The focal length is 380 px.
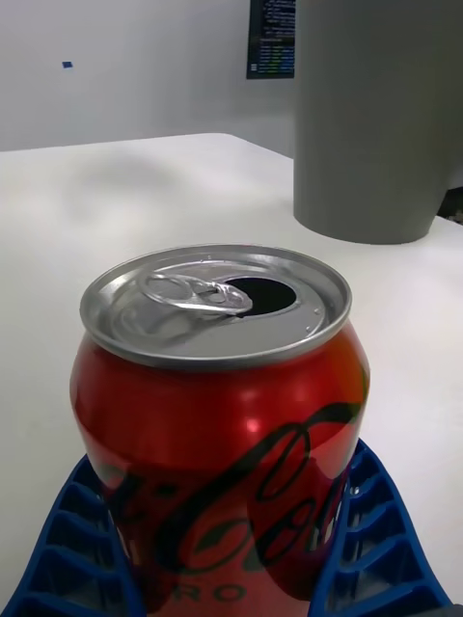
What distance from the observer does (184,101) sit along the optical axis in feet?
5.025

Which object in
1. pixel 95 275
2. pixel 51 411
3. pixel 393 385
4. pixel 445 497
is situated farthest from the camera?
pixel 95 275

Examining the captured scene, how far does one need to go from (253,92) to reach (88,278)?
1.628 m

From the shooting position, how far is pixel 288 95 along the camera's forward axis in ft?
5.695

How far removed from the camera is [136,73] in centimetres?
139.8

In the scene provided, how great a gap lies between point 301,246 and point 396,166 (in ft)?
0.374

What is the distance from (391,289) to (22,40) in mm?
1457

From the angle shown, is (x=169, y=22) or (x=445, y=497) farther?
(x=169, y=22)

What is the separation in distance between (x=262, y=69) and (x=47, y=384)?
154.9 cm

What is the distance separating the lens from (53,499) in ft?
0.555

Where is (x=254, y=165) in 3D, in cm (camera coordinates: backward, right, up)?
(-66.9, 4.7, 25.9)

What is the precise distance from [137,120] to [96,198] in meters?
1.151

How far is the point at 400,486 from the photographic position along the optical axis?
0.177 meters

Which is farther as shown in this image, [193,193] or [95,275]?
[193,193]

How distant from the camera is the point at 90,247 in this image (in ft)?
1.276

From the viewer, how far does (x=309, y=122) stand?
0.371 metres

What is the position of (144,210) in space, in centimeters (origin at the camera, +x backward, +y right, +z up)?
(-47.9, -10.5, 12.8)

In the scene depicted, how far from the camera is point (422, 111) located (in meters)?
0.315

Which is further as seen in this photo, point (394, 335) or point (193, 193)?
point (193, 193)

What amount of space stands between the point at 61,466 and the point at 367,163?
1.127 feet

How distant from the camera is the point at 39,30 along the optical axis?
3.959 feet

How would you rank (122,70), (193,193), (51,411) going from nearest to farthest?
(51,411) → (193,193) → (122,70)

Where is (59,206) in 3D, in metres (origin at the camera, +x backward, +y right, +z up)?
(-0.485, -0.216, 0.135)
